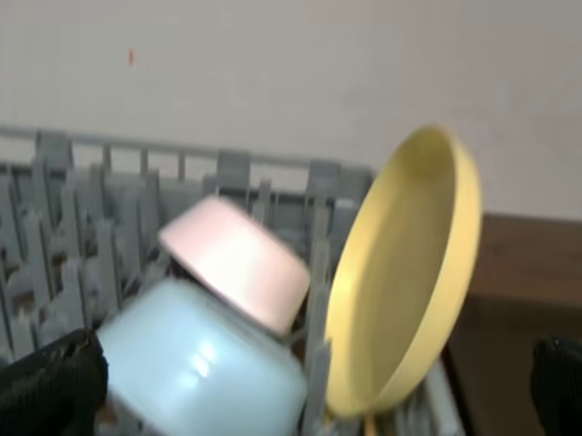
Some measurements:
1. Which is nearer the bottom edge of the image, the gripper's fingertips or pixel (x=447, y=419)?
pixel (x=447, y=419)
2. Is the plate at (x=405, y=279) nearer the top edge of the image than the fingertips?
yes
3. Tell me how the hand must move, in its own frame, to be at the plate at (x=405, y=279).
2.5 inches to the right, 4.8 inches down and 7.5 inches forward
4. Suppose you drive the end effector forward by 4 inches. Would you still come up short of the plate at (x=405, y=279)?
yes
